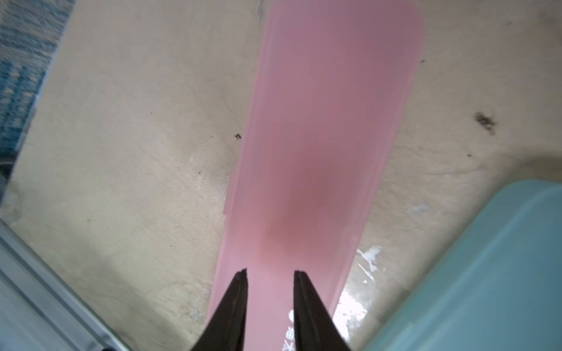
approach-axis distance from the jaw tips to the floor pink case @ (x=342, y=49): 62 mm
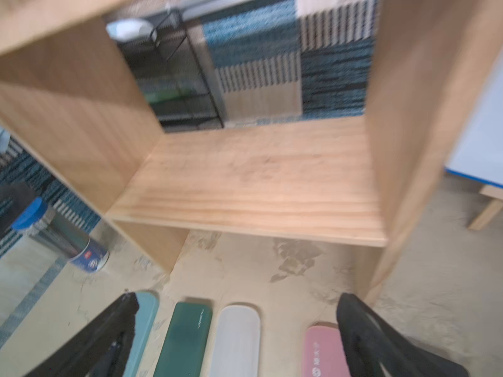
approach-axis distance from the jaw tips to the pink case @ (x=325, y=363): 110 mm
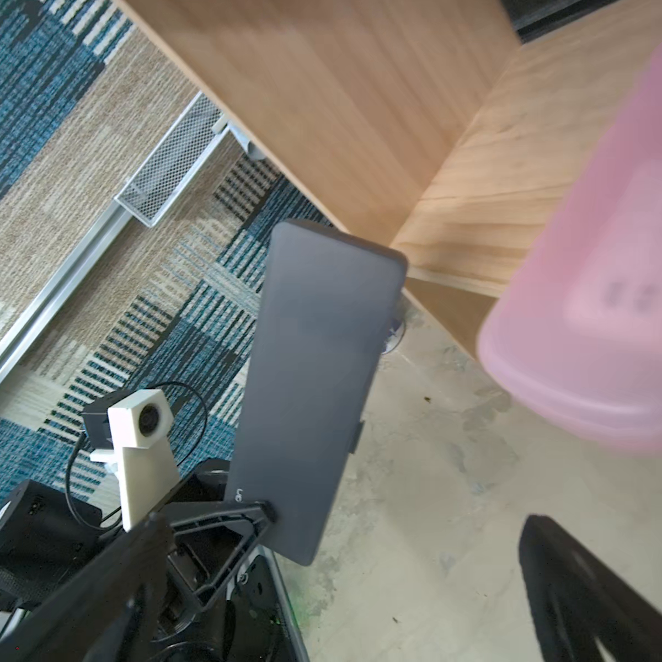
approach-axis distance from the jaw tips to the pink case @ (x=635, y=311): 44 mm
